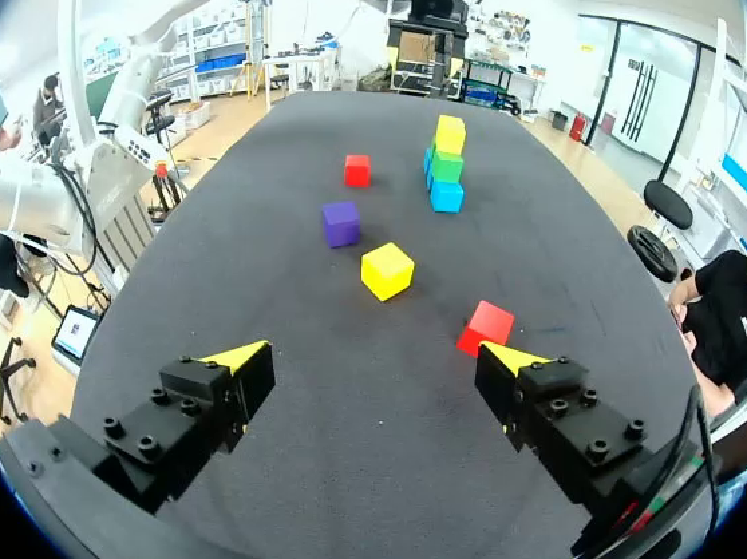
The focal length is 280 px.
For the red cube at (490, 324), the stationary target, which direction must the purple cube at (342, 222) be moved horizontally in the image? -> right
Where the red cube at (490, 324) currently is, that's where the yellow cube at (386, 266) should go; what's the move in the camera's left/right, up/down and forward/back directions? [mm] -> 73 mm right, 39 mm down and 32 mm back
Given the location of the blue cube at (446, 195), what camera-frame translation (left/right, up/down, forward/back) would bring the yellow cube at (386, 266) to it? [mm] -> 69 mm right, 74 mm up and 100 mm forward
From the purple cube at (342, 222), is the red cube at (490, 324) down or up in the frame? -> down
